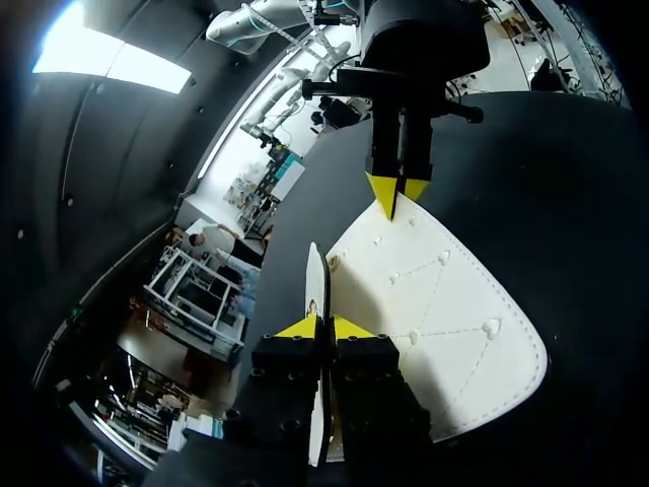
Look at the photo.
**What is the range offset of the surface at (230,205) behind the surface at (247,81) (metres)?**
1.47 m

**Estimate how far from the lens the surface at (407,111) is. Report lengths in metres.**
0.13 m

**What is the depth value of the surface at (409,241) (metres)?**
0.14 m

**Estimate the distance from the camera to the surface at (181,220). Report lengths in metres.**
5.20 m

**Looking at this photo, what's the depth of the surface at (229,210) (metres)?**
5.90 m

